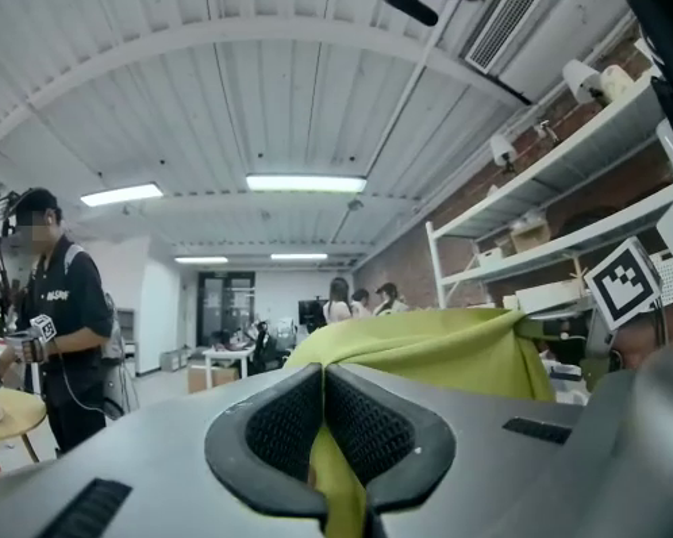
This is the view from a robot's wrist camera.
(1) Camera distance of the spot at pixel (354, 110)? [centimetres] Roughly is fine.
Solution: 156 cm
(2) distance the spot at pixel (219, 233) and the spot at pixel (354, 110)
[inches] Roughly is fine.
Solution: 135 in
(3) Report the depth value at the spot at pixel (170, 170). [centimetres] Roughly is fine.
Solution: 186 cm
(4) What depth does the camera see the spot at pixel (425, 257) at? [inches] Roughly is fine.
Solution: 118 in
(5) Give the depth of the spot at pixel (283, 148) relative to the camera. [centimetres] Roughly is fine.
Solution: 192 cm
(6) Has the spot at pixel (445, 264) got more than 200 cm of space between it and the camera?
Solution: Yes
